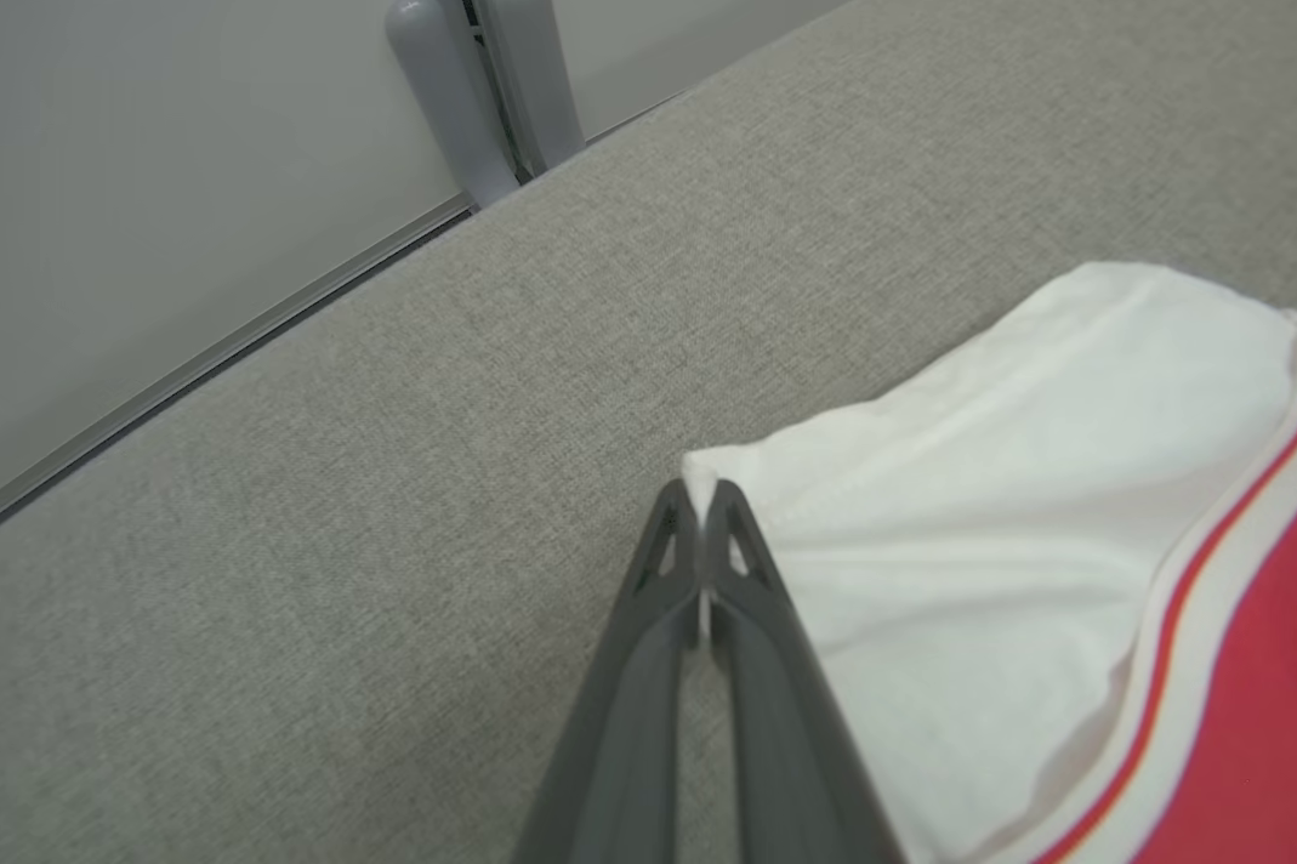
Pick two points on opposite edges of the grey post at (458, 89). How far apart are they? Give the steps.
Real size ≈ 5.0 cm
Edges: (421, 108), (483, 78)
Size in pixels = √((483 − 421)² + (108 − 78)²) = 69 px
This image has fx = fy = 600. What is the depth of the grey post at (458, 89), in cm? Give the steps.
Depth = focal length × real size / size in pixels = 600 × 5.0 / 69 = 43.5 cm
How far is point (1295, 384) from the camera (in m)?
0.149
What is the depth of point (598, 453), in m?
0.144
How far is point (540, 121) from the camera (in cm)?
46.8
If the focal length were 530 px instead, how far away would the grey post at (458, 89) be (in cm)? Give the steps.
Depth = focal length × real size / size in pixels = 530 × 5.0 / 69 = 38.4 cm
